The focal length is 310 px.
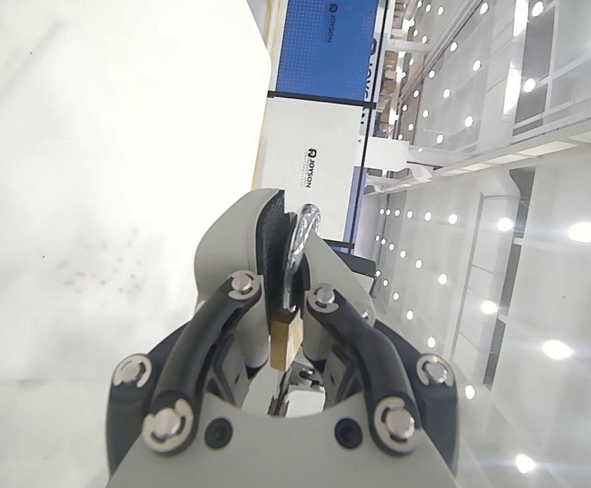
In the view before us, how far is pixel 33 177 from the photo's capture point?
0.168 m

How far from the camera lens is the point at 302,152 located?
3.079 metres

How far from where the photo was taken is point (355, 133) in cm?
298.3

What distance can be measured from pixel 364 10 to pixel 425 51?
515.8 cm

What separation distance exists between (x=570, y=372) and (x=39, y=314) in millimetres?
6108

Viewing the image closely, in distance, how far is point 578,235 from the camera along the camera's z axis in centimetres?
437.1

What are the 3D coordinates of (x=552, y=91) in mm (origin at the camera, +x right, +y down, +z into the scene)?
(4159, -2444, 4611)

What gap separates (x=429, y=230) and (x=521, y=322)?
260.5cm

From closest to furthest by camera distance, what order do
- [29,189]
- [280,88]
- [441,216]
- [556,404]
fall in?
1. [29,189]
2. [280,88]
3. [556,404]
4. [441,216]

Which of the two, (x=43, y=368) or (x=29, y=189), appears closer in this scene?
(x=29, y=189)

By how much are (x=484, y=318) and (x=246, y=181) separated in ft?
20.640

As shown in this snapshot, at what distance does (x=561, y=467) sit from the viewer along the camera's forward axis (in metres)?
4.308

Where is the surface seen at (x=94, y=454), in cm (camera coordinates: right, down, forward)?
(-20.3, 21.3, 30.5)

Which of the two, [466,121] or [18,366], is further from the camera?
[466,121]

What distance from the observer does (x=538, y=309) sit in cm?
482.4

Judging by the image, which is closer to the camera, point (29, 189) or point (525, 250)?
point (29, 189)

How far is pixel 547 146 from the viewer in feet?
15.632

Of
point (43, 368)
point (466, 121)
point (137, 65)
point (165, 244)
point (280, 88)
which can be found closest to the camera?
point (43, 368)

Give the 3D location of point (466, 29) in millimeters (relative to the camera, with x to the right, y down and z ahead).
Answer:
(3588, -4478, 5946)

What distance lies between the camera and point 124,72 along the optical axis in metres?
0.220

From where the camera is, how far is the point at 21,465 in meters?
0.210

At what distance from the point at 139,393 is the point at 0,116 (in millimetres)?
165

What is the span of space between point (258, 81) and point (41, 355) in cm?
55.1
